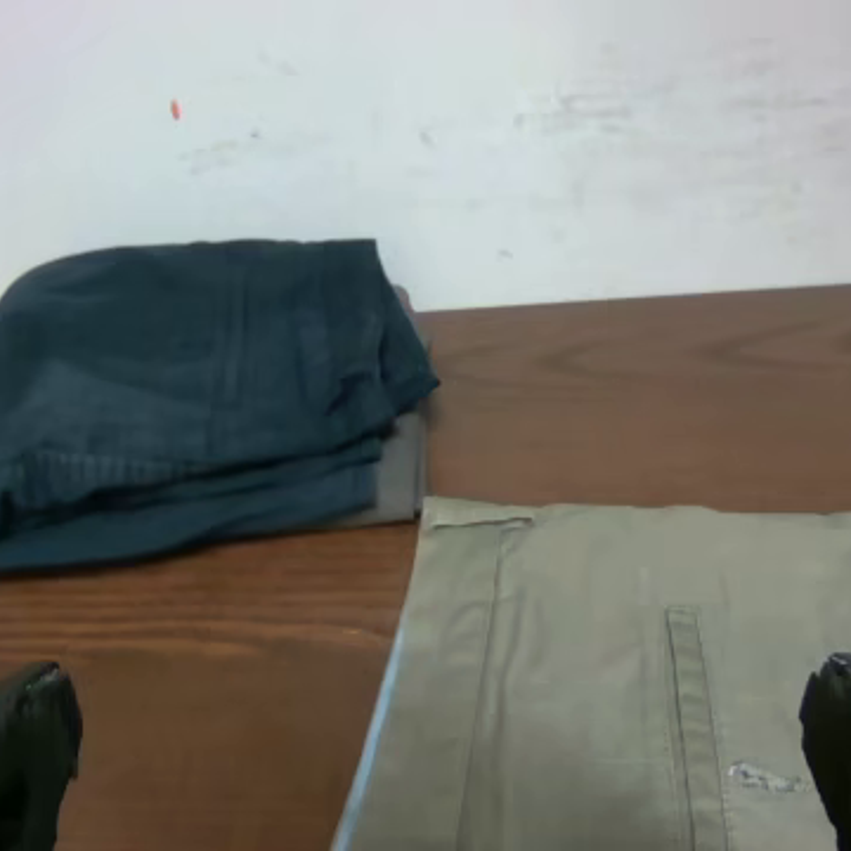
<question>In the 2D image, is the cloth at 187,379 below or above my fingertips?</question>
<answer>Above</answer>
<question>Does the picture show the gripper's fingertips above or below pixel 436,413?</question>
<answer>Below</answer>
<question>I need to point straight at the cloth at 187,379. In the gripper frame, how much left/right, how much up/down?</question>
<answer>Left: 5.6 in, then down: 3.6 in</answer>
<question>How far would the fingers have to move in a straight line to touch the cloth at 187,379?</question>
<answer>14.4 in</answer>
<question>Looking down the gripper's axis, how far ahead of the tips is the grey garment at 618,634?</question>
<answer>7.0 in</answer>
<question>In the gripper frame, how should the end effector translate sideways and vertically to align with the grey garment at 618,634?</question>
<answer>Right: 2.9 in, then down: 5.7 in</answer>
